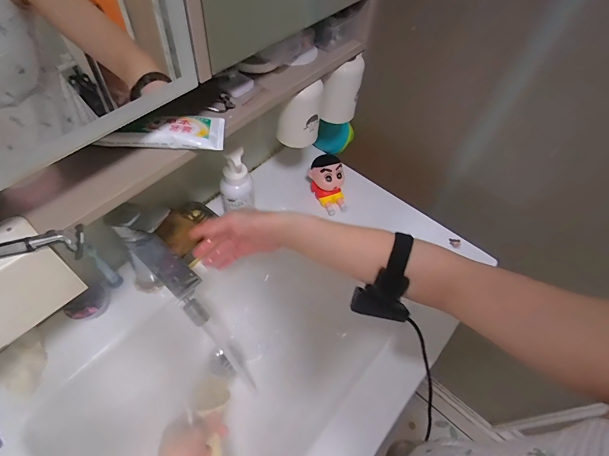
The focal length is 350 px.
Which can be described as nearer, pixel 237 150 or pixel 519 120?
pixel 519 120

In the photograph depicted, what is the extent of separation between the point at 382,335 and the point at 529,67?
0.439 m

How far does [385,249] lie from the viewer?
42.4 cm

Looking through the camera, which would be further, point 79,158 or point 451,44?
point 451,44

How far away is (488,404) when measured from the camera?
3.859 feet

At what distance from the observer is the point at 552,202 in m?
0.485

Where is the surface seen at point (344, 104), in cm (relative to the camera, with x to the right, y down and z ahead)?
(6.5, -20.9, 59.7)

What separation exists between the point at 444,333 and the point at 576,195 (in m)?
0.243

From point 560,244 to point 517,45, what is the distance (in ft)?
1.122

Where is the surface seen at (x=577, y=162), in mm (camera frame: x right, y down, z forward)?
(298, -72, 408)

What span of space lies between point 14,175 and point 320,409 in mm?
693

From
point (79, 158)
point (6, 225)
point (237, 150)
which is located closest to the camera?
point (6, 225)

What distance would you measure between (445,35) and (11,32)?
61.5cm

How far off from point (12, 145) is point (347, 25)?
0.612 m

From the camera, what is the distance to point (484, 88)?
1.329ft

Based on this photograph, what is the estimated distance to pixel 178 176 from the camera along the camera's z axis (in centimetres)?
64.6

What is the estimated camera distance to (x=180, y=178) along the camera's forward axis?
64.8 cm

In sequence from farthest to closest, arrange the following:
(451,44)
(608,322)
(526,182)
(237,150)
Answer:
(237,150) → (526,182) → (451,44) → (608,322)

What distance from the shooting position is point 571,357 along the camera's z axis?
274 millimetres

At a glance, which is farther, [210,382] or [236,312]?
[236,312]

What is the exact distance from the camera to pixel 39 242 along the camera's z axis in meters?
0.300

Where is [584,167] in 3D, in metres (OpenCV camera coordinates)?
(0.306, -0.067, 0.409)

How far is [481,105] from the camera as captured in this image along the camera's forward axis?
43.1 centimetres
